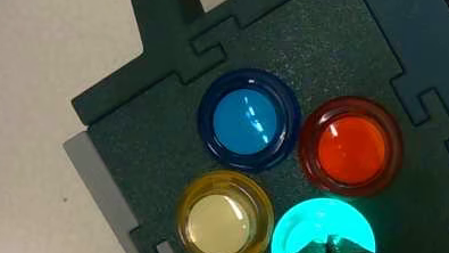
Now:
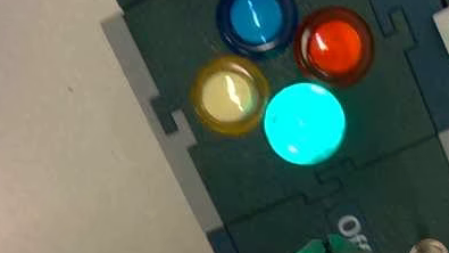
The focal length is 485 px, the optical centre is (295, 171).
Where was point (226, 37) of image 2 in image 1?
[212, 148]
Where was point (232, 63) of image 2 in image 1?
[224, 180]
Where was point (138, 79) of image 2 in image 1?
[112, 208]
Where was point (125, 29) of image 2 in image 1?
[92, 149]
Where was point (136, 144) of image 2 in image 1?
out of view
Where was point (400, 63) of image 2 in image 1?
[440, 158]
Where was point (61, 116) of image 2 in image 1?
[57, 230]
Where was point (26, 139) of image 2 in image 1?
out of view
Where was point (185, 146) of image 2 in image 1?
out of view
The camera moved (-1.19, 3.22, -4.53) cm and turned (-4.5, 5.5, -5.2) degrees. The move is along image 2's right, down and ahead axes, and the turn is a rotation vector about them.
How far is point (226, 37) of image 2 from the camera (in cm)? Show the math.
In image 1: (212, 148)
Lens distortion: small
With the camera's turn undone = (212, 148) rotated by (4.5, -5.5, 5.2) degrees = (167, 99)
Shift in y = 99 - 37 = 62 px
Pixels from centre = 99 - 171 = -72 px
Depth = (focal length * move down - pixels from centre * move ahead) / shift = (485 * 3.22 - (-72) * (-4.53)) / 62 = (1561.7 - 326.16) / 62 = 1235.54 / 62 = 19.9 cm
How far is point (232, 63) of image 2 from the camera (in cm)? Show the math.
In image 1: (224, 180)
Lens distortion: small
With the camera's turn undone = (224, 180) rotated by (4.5, -5.5, 5.2) degrees = (177, 133)
Shift in y = 133 - 63 = 70 px
Pixels from centre = 133 - 171 = -38 px
Depth = (focal length * move down - pixels from centre * move ahead) / shift = (485 * 3.22 - (-38) * (-4.53)) / 70 = (1561.7 - 172.14) / 70 = 1389.56 / 70 = 19.9 cm
